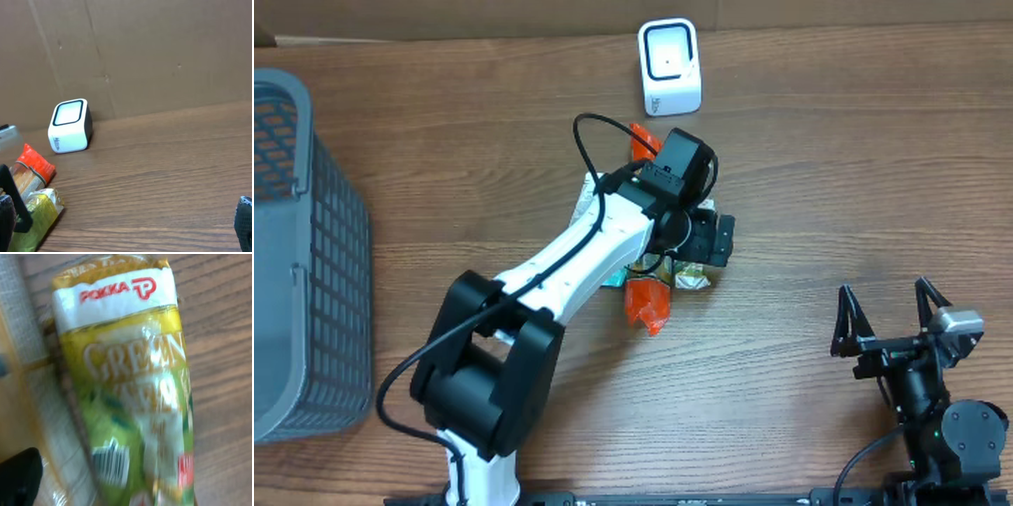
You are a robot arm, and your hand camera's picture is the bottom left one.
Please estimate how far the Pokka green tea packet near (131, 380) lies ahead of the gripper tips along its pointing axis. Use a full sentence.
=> The axial distance from the jaws to the Pokka green tea packet near (131, 380) is 1.3 centimetres.
